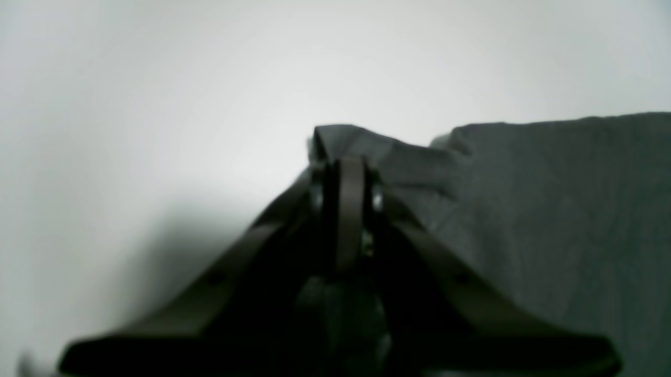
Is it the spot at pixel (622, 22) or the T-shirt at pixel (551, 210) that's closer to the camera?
the T-shirt at pixel (551, 210)
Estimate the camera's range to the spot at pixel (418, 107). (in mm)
~158 mm
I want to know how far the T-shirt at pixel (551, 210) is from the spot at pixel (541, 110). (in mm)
~61 mm
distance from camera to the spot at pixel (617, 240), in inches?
~6.4 in
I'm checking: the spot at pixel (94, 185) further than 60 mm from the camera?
yes
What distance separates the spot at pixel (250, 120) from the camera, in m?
~0.143 m
